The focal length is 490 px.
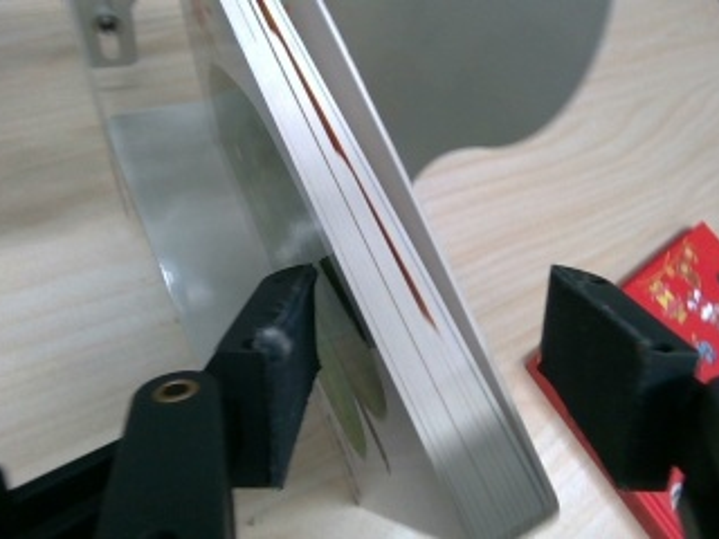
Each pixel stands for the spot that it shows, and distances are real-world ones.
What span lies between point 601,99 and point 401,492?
328mm

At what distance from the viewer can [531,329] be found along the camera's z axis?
241mm

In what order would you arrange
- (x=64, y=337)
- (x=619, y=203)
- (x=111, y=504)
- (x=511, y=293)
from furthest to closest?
(x=619, y=203) > (x=511, y=293) > (x=64, y=337) > (x=111, y=504)

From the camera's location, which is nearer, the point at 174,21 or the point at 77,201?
the point at 77,201

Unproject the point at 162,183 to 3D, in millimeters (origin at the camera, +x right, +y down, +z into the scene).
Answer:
(-88, -39, 224)

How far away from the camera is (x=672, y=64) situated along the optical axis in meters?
0.394

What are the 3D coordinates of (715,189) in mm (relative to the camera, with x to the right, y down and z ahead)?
(258, -58, 335)

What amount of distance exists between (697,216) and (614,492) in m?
0.206

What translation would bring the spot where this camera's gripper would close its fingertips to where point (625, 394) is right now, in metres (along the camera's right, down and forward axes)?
(0.025, 0.012, -0.040)

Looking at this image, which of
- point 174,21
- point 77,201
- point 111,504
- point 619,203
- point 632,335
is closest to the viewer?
point 111,504

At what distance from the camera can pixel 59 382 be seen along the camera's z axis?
0.180 metres

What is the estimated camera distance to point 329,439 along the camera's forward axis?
19.4 centimetres

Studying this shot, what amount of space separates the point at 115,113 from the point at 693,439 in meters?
0.253

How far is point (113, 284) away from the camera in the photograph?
0.200m

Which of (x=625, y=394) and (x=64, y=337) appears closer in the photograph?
(x=625, y=394)

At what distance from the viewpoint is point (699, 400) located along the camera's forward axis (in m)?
0.065

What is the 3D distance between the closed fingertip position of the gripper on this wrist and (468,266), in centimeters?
14.2

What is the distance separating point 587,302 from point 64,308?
187 mm

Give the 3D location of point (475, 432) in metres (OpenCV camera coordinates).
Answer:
(0.020, 0.028, 0.082)

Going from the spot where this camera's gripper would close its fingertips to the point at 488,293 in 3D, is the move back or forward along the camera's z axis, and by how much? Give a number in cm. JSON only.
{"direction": "forward", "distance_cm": 13.2}

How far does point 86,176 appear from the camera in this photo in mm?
217

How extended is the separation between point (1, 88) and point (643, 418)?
276mm

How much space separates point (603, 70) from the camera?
0.362m

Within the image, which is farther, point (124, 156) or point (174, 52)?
point (174, 52)

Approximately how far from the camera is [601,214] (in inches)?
11.49

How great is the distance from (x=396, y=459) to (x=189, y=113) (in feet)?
0.650

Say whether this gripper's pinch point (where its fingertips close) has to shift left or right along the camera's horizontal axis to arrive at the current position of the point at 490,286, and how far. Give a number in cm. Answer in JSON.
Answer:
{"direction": "right", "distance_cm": 5.1}
